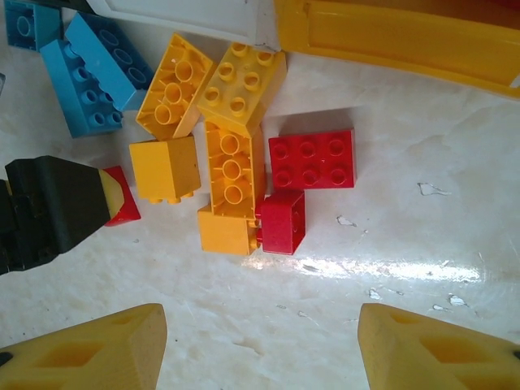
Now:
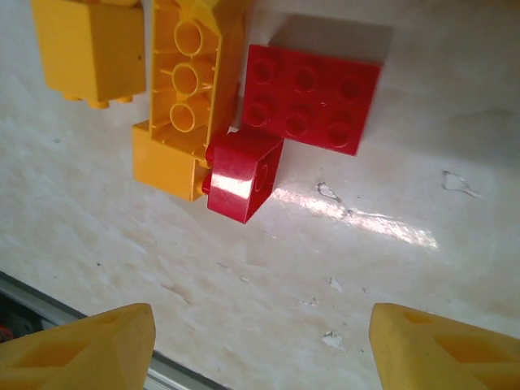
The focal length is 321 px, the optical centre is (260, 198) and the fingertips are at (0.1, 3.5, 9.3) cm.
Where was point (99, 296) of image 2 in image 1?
[179, 373]
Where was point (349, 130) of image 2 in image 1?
[344, 171]
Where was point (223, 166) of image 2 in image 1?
[268, 217]
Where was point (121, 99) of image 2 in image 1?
[187, 195]
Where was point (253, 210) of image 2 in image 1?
[296, 245]
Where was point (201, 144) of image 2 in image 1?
[249, 209]
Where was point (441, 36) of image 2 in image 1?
[382, 105]
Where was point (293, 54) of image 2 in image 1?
[296, 137]
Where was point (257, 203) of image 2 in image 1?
[297, 241]
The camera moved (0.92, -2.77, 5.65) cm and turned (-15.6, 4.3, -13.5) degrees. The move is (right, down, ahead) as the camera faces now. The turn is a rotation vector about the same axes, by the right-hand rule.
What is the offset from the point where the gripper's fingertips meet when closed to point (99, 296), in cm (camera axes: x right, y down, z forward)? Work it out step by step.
Match in image 1: (179, 373)
Lens distortion: small
Corrected for the turn = (179, 373) rotated by (15.6, -4.3, 13.5) degrees = (135, 252)
Shift in y = 252 - 296 = -44 px
Pixels from centre = 252 - 198 = 54 px
Depth = (focal length * move down - pixels from centre * move ahead) / shift = (321 * (-2.77) - 54 * 5.65) / (-44) = (-889.17 - 305.1) / (-44) = -1194.27 / (-44) = 27.1 cm
Right of the camera ~ -13.8 cm
Down from the camera ~ 8.3 cm
Offset = (right, down, depth) - fingertips = (-13.8, 8.3, 27.1) - (0.1, 3.5, 9.3) = (-13.9, 4.8, 17.8) cm
Between the fingers? no
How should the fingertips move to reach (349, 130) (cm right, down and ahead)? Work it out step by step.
Match in image 1: (344, 171)
Lens distortion: small
Corrected for the turn = (344, 171) rotated by (15.6, -4.3, 13.5) degrees = (337, 100)
Shift in y = 100 - 130 = -30 px
Pixels from centre = 100 - 198 = -98 px
Depth = (focal length * move down - pixels from centre * move ahead) / shift = (321 * (-2.77) - (-98) * 5.65) / (-30) = (-889.17 - (-553.7)) / (-30) = -335.47 / (-30) = 11.2 cm
Right of the camera = (x - centre x) * depth / focal length = (349 - 260) * 11.2 / 321 = 3.1 cm
Down from the camera = (y - centre y) * depth / focal length = (130 - 198) * 11.2 / 321 = -2.4 cm
Offset = (right, down, depth) - fingertips = (3.1, -2.4, 11.2) - (0.1, 3.5, 9.3) = (3.0, -5.9, 1.9) cm
Between the fingers? no
